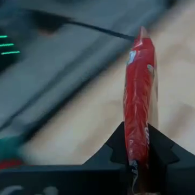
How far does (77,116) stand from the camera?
1.209ft

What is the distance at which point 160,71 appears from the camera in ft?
1.21

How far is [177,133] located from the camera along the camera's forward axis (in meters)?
0.27

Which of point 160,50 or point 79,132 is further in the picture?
point 160,50

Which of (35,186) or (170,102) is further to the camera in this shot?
(170,102)

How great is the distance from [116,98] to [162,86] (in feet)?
0.32

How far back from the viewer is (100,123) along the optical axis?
0.34 m

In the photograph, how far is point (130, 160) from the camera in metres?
0.06

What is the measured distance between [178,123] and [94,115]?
161 mm

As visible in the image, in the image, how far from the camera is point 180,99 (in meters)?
0.31

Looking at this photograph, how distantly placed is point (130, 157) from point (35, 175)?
38 millimetres

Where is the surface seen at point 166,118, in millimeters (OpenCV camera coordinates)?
(121, 37, 297)

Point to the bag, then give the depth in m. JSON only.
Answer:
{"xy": [138, 155], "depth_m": 0.067}

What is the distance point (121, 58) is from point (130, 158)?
0.40m

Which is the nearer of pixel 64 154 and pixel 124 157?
pixel 124 157

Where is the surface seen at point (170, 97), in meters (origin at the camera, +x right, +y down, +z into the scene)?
(0.139, 0.000, 0.321)

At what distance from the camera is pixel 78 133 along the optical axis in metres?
0.34

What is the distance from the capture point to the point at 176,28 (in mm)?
439
